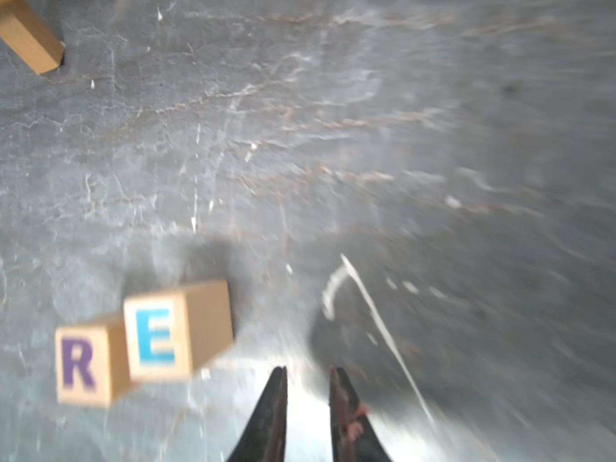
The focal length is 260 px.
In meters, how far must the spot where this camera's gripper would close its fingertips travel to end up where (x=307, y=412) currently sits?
0.029

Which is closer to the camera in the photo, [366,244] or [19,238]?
[366,244]

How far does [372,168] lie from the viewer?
0.106m

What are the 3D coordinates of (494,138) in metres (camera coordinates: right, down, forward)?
(0.069, -0.032, 0.095)

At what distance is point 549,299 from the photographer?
0.296ft

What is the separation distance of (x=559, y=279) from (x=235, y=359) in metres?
0.133

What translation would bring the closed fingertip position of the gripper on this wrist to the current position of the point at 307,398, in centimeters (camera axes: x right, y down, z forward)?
(-0.2, 1.8, 1.8)

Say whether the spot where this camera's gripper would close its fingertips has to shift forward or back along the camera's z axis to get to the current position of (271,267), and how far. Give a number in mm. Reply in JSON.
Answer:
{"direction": "forward", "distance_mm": 23}

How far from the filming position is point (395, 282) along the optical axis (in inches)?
4.09

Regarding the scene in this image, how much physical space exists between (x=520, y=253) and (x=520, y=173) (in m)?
0.027

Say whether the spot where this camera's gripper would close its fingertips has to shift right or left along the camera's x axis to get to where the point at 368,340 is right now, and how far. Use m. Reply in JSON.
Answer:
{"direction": "right", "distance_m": 0.023}

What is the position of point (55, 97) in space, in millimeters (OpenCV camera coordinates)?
(-149, -73, 154)

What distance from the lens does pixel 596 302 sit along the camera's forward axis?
87 millimetres

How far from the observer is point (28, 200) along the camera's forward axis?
0.160m

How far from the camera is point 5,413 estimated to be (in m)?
0.165

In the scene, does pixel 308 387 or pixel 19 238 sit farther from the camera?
pixel 19 238

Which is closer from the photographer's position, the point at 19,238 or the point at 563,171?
the point at 563,171

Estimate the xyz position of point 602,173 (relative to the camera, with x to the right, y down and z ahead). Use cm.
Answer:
(10.0, -1.8, 8.7)

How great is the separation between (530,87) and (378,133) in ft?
0.177

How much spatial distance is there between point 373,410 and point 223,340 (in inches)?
2.77

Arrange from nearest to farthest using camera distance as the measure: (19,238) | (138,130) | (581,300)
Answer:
(581,300) < (138,130) < (19,238)

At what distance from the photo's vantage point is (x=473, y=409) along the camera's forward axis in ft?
0.316

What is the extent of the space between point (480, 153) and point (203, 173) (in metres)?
0.120

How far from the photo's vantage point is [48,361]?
0.509 feet

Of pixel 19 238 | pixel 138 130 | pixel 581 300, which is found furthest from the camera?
pixel 19 238

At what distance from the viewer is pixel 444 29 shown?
99 millimetres

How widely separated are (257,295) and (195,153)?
0.072 metres
